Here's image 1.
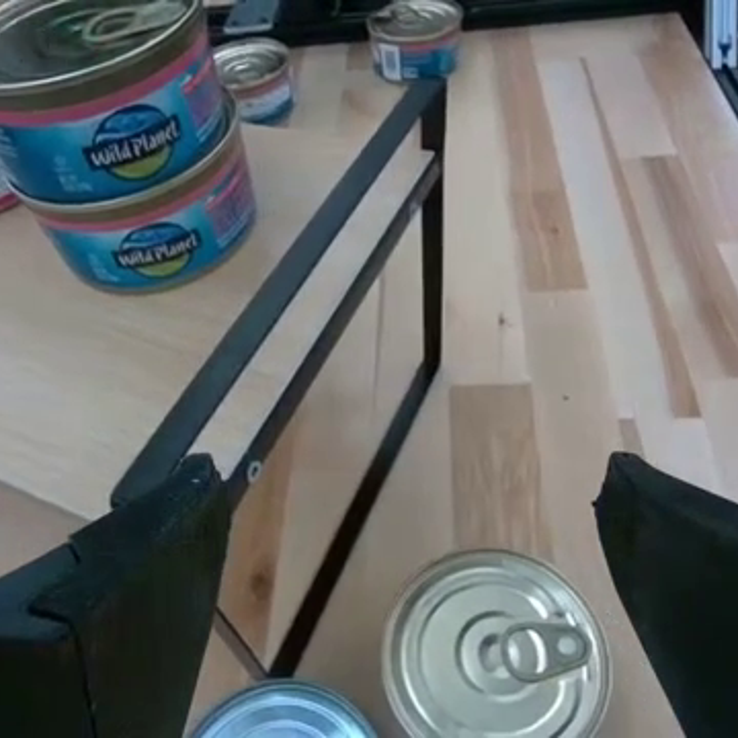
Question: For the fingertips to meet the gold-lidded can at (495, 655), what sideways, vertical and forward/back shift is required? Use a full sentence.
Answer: Measured from the fingertips in the gripper frame, the gold-lidded can at (495, 655) lies 0.045 metres right, 0.133 metres down and 0.106 metres forward.

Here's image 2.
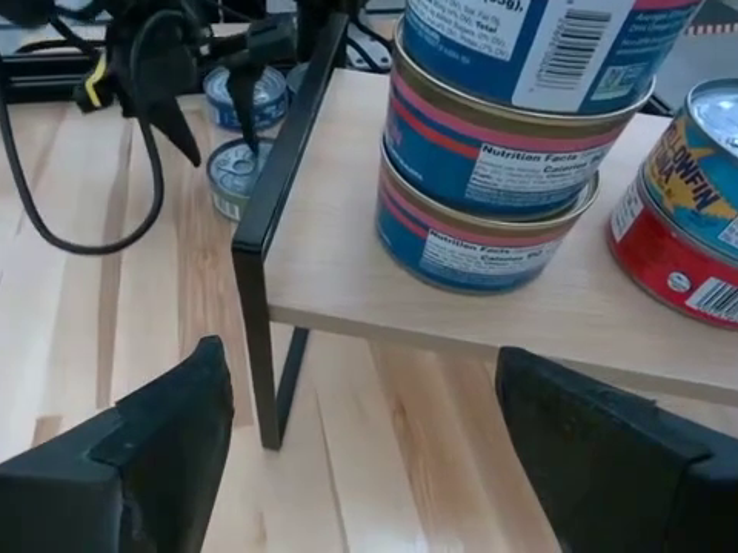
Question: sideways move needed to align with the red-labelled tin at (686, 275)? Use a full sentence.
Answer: Taken left-right from the claw, the red-labelled tin at (686, 275) is located 0.128 metres right.

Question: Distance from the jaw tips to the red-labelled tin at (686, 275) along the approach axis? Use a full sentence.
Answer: Along where the gripper points, the separation between its tips and the red-labelled tin at (686, 275) is 0.082 metres.

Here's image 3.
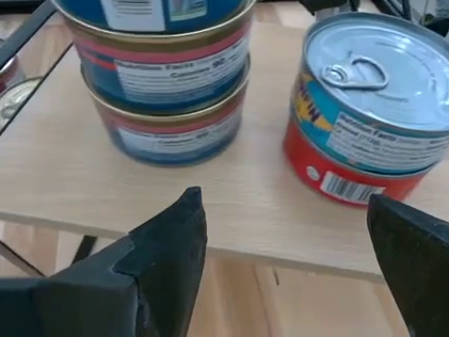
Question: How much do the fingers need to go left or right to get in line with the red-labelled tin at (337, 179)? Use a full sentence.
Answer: To line the gripper up with the red-labelled tin at (337, 179), it needs to move 0.026 metres right.

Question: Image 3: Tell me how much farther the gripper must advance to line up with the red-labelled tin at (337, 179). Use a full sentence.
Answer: Measured along the approach axis, the fingertips are short of the red-labelled tin at (337, 179) by 0.049 metres.

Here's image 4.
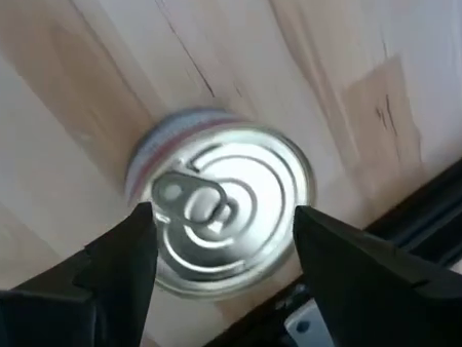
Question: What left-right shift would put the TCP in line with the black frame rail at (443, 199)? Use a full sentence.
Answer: The left/right displacement of the black frame rail at (443, 199) relative to the tool tip is 0.164 metres right.

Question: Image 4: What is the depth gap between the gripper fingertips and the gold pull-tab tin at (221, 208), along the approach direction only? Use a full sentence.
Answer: The approach-axis offset between the TCP and the gold pull-tab tin at (221, 208) is 0.029 metres.

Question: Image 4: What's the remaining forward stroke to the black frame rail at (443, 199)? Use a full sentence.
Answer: Along the gripper's pointing direction, the black frame rail at (443, 199) lies ahead of the fingertips by 0.116 metres.

